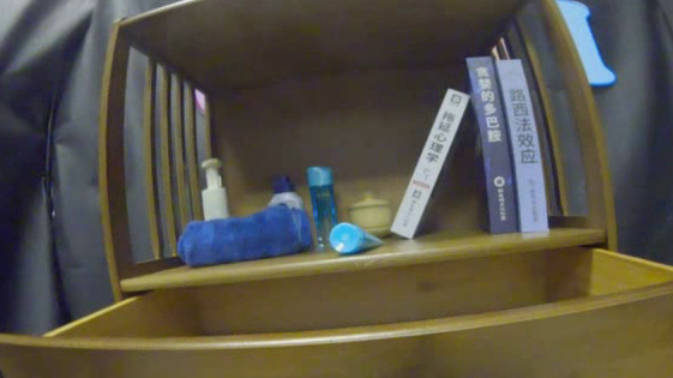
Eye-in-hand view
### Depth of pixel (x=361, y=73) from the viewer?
0.746 metres

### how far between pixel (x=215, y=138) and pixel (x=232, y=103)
0.086 metres

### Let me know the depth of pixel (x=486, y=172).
0.475 metres

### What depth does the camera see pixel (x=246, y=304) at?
0.442 metres

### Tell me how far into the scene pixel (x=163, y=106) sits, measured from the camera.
0.567 metres

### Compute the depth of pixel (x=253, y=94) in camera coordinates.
0.751 metres

